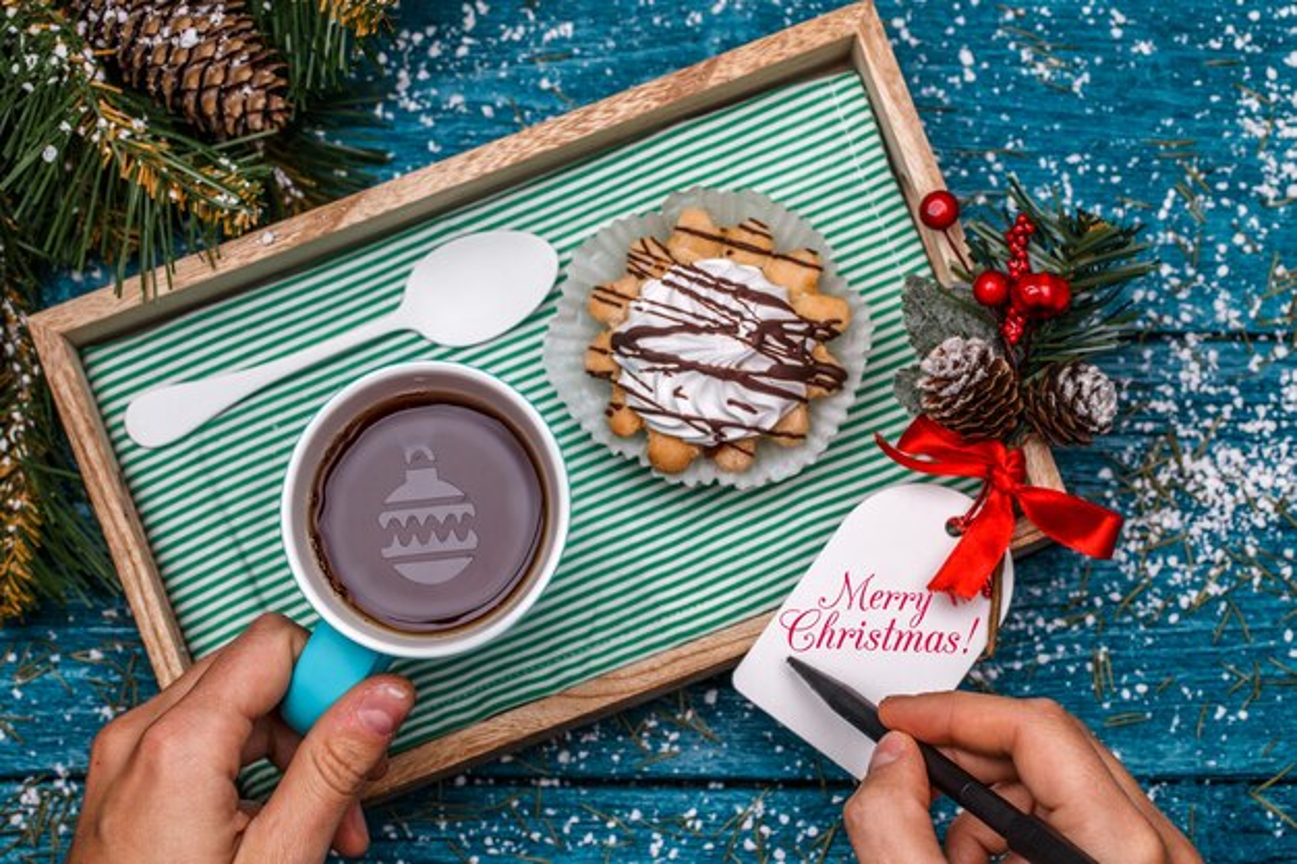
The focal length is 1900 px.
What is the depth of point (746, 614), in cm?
57.4
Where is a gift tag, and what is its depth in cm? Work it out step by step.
Position in the image: (871, 620)
Edge pixels: (788, 726), (968, 498)
Size in the image = √((968 − 788)² + (726 − 498)²) = 290 px
True size ≈ 8.7 cm
Depth = focal length × true size ÷ size in the image = 1900 × 8.7 ÷ 290 = 57.0 cm
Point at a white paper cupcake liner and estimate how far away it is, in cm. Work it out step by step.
Position in the image: (612, 268)
Edge pixels: (562, 297), (860, 376)
Size in the image = √((860 − 562)² + (376 − 297)²) = 308 px
True size ≈ 9.3 cm
Depth = focal length × true size ÷ size in the image = 1900 × 9.3 ÷ 308 = 57.4 cm
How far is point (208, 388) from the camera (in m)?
0.57
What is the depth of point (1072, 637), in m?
0.61
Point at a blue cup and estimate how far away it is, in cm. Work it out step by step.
Position in the image: (351, 626)
Edge pixels: (297, 730), (487, 378)
Size in the image = √((487 − 297)² + (730 − 378)²) = 400 px
True size ≈ 10.9 cm
Depth = focal length × true size ÷ size in the image = 1900 × 10.9 ÷ 400 = 51.8 cm
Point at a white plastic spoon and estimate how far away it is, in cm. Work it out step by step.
Position in the image: (429, 309)
Edge pixels: (127, 429), (554, 255)
Size in the image = √((554 − 127)² + (429 − 255)²) = 461 px
True size ≈ 14.0 cm
Depth = focal length × true size ÷ size in the image = 1900 × 14.0 ÷ 461 = 57.7 cm
